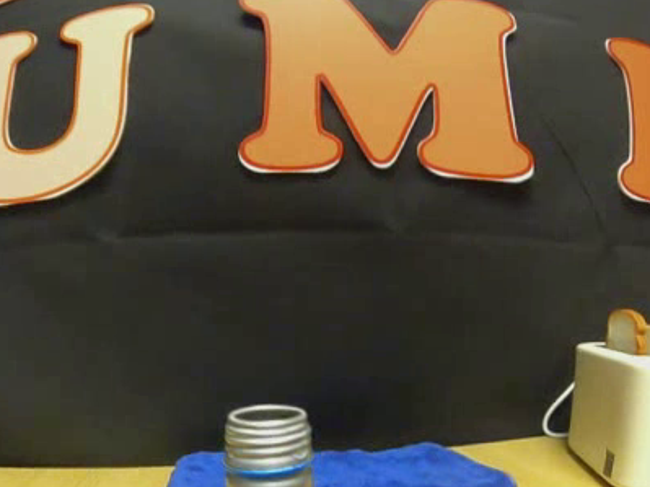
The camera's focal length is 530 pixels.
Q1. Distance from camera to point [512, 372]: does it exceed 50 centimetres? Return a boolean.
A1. True

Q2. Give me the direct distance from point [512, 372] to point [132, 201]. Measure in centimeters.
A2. It's about 54.3 centimetres.

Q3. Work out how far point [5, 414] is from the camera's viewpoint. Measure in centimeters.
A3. It's roughly 49.6 centimetres from the lens.

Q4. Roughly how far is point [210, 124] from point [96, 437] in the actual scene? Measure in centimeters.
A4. The distance is about 42.8 centimetres.

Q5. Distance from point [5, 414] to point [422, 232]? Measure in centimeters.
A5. 55.6 centimetres or so.

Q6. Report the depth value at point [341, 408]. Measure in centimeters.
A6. Maybe 60.0 centimetres.

